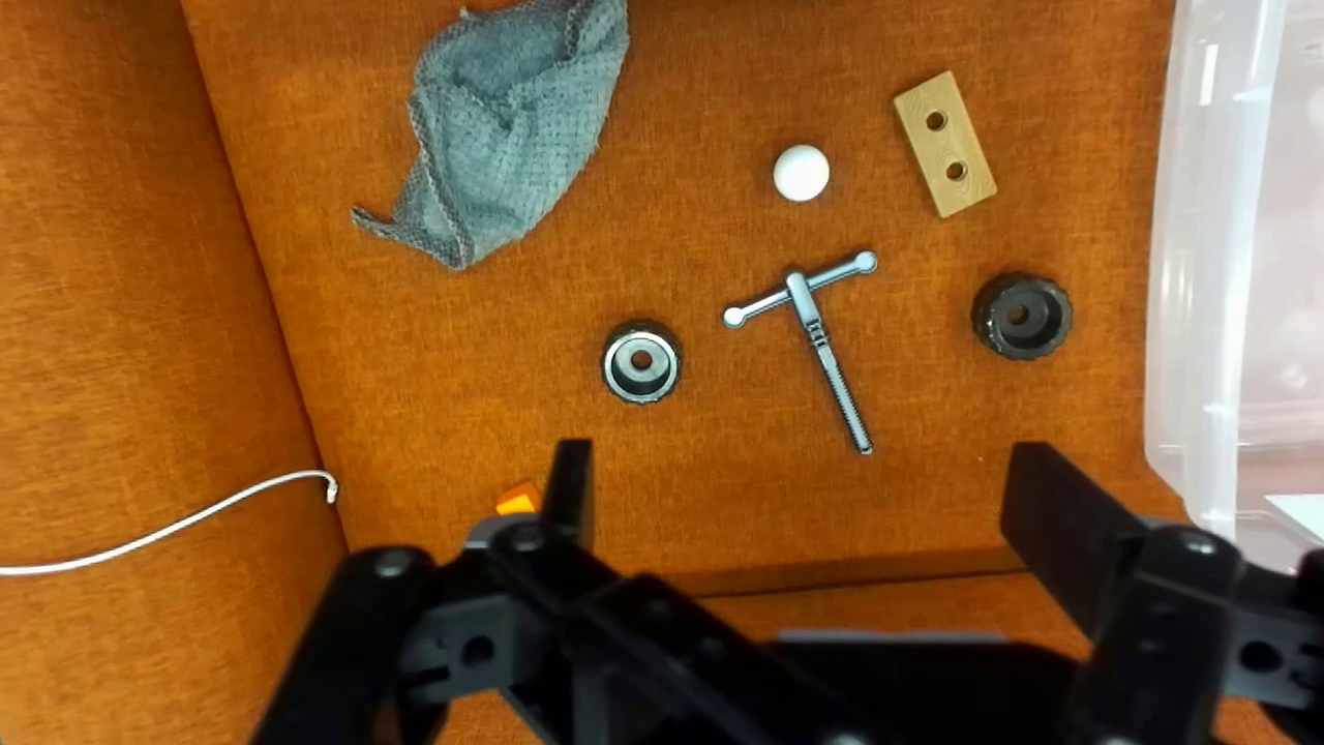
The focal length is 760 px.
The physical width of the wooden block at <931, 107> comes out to 4.1 centimetres.
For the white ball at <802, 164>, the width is 3.6 centimetres.
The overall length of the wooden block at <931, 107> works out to 8.7 centimetres.
